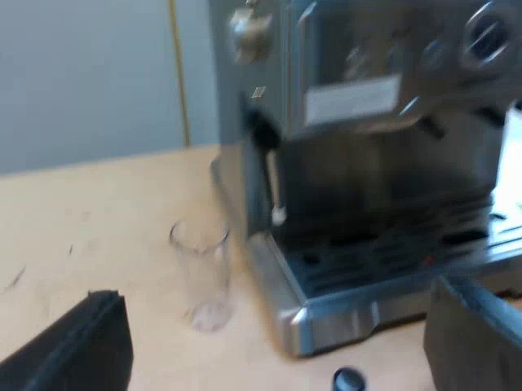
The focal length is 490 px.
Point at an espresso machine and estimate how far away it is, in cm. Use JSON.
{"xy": [363, 109], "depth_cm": 35.2}
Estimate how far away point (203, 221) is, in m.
0.459
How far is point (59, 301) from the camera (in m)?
0.528
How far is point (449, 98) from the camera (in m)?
0.371
